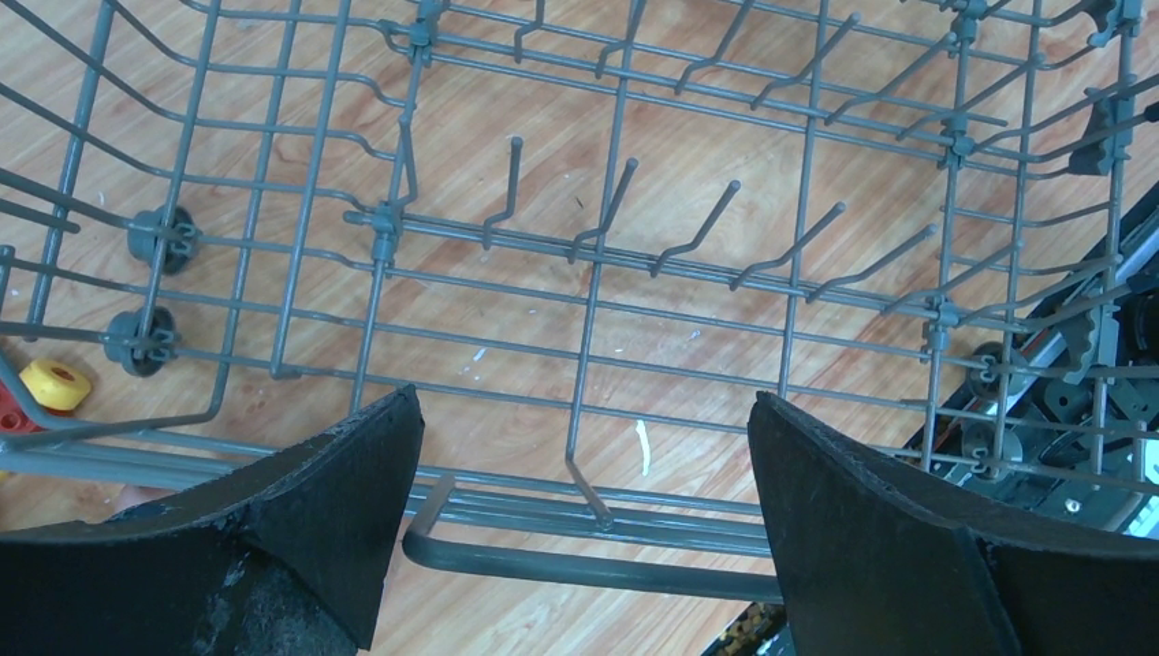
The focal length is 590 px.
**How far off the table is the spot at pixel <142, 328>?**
1 inch.

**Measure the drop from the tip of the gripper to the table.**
7 inches.

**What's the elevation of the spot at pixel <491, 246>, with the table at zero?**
0 inches.

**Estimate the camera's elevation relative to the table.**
13 inches.

